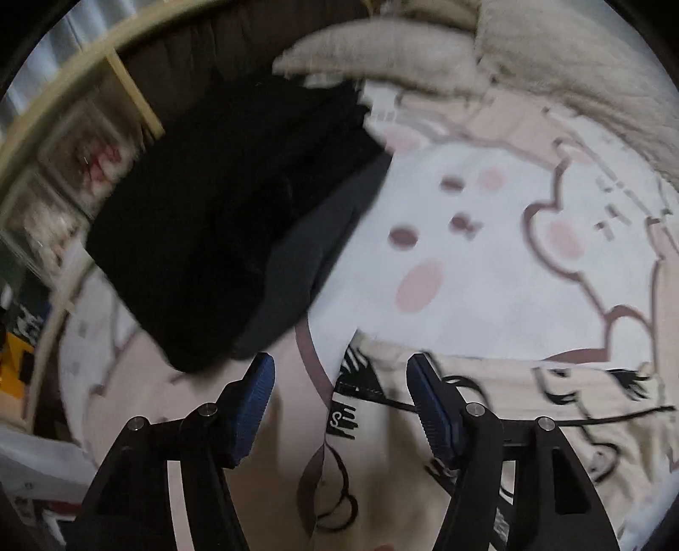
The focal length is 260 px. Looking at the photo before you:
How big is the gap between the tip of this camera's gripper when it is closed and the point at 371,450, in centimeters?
6.0

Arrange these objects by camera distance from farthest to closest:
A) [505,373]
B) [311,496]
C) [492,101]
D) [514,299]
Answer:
[492,101], [514,299], [505,373], [311,496]

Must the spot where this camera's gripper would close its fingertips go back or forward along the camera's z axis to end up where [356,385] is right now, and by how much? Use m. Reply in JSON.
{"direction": "forward", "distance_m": 0.025}

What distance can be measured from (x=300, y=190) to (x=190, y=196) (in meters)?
0.087

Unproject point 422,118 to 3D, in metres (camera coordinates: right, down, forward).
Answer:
(0.113, -0.244, 0.303)

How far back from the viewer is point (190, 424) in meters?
0.067

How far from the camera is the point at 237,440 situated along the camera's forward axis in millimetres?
68

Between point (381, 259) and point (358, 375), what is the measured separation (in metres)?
0.097

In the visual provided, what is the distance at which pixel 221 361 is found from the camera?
18.5 centimetres

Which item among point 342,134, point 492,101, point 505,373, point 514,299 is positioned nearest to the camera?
point 505,373

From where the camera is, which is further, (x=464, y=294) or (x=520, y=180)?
(x=520, y=180)

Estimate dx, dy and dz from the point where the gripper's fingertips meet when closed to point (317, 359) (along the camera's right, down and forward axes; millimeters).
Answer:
(-18, 12, 49)

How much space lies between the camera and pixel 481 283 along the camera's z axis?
185 mm

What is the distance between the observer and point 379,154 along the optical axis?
0.795 ft

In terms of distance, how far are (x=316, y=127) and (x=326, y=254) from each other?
113 mm

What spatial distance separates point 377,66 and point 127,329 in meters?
0.546

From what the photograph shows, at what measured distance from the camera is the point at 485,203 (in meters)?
0.222

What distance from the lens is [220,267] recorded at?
162 millimetres

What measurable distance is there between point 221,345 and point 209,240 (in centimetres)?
7.5

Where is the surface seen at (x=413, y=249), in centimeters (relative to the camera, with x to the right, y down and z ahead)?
(5.9, -3.4, 21.0)

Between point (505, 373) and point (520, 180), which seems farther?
point (520, 180)

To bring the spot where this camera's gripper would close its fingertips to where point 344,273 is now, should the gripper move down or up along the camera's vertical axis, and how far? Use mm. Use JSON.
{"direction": "up", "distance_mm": 50}

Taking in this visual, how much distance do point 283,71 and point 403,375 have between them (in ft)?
2.016

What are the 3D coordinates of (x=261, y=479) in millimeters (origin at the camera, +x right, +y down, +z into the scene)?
(-55, 129, 138)

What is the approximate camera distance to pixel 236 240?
164 millimetres

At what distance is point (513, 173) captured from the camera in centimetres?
23.4
